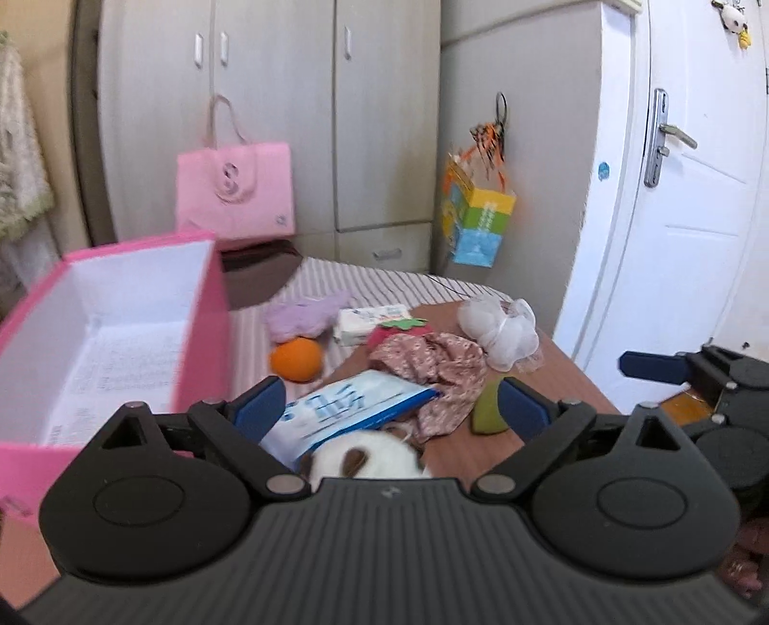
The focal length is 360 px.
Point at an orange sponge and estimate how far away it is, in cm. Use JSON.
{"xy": [297, 361], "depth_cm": 30.8}
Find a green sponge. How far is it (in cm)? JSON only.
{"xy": [487, 419], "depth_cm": 26.6}
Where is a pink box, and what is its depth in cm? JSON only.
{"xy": [126, 322], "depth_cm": 35.6}
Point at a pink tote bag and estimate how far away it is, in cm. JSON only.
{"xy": [233, 192], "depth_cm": 83.6}
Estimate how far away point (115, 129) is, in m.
0.701
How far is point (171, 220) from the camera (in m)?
0.896
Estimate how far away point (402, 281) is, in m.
0.514
